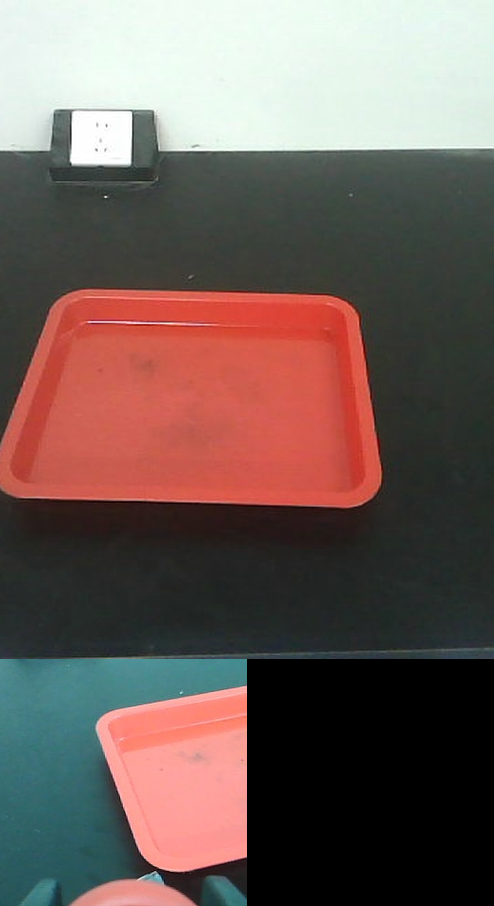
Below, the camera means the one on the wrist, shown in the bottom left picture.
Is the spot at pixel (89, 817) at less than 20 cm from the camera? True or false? False.
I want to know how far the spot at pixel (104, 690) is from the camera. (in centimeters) 69.6 cm.
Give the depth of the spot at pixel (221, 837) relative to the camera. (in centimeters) 45.7 cm.
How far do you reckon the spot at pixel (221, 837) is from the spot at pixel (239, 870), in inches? 1.6 in.
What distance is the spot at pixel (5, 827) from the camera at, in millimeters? 492 mm.
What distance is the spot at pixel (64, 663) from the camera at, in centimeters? 77.2 cm.
